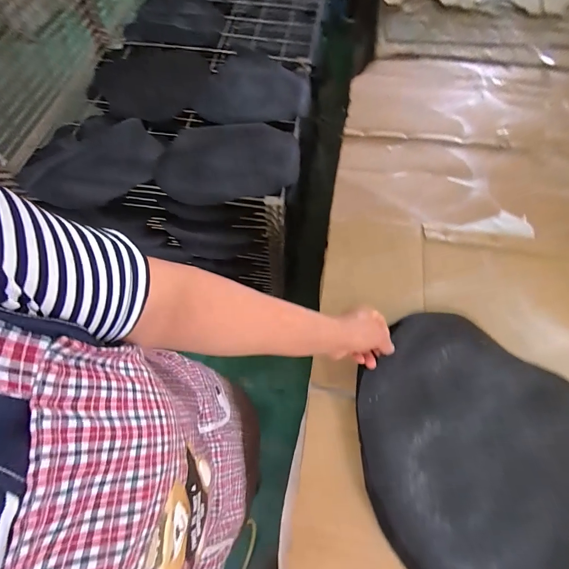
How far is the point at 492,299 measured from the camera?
25.10 inches

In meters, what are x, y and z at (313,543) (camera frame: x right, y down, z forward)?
(0.039, 0.351, 0.462)

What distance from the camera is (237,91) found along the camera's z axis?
3.284 feet

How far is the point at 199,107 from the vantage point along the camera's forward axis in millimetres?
990

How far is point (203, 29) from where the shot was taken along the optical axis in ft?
3.59

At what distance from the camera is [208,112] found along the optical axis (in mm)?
987

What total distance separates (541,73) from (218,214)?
3.318 feet

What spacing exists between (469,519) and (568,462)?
0.15m

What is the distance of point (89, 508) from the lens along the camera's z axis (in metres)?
0.18

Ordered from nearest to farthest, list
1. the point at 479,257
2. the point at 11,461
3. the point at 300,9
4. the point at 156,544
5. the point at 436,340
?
the point at 11,461, the point at 156,544, the point at 436,340, the point at 479,257, the point at 300,9

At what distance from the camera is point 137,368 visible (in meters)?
0.25

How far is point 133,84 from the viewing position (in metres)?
0.98

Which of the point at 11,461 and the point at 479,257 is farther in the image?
the point at 479,257

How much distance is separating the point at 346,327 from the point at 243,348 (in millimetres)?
137

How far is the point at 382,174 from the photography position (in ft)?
2.65

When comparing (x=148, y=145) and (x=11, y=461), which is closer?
(x=11, y=461)

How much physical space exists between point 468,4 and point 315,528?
1.53 meters

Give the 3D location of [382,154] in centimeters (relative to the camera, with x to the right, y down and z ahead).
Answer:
(23.9, -32.0, 84.3)

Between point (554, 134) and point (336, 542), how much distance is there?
0.98 metres

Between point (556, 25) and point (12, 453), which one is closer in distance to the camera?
point (12, 453)

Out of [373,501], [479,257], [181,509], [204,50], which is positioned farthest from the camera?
[204,50]

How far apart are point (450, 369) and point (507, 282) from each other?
22.7 cm

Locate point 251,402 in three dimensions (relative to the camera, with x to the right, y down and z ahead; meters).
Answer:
(-0.123, 0.431, 1.239)
